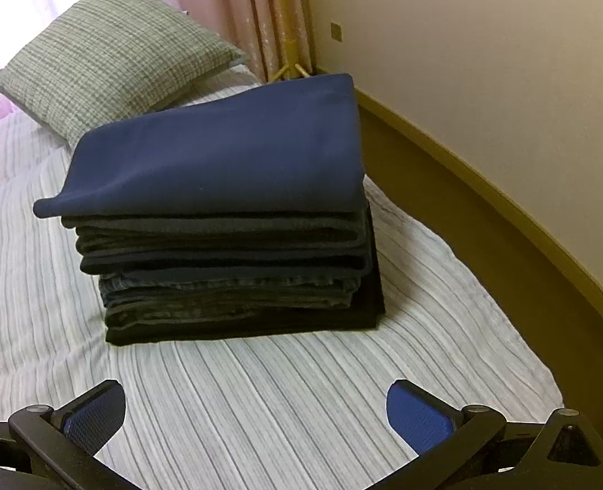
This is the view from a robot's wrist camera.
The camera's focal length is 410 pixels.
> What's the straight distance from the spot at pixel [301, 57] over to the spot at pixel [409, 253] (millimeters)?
The distance is about 2407 mm.
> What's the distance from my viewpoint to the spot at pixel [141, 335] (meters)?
I'd estimate 0.486 m.
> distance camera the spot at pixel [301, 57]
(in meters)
The spot at pixel [301, 57] sits about 2.587 m away.
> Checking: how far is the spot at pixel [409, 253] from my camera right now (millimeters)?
Around 549 mm.
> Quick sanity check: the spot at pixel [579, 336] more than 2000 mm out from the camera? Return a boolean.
False
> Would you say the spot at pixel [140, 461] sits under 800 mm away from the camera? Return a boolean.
True
